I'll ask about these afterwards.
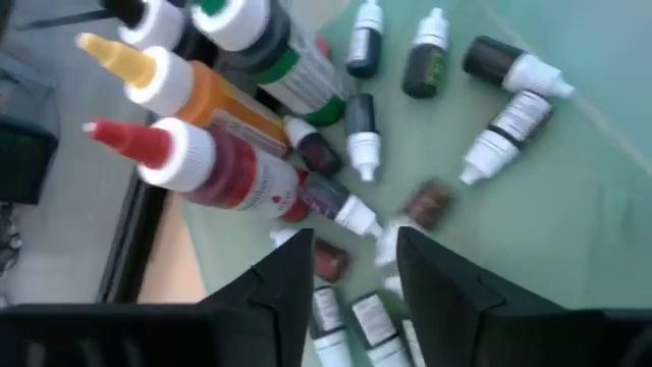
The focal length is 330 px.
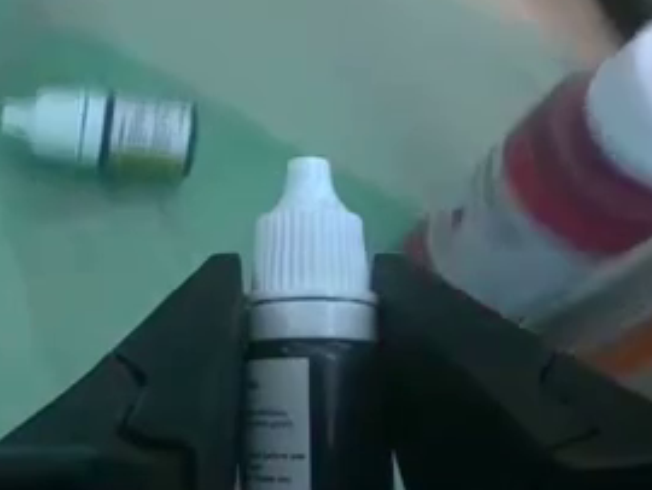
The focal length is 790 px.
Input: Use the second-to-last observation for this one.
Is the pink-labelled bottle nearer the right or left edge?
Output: left
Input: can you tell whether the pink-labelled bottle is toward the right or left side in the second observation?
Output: right
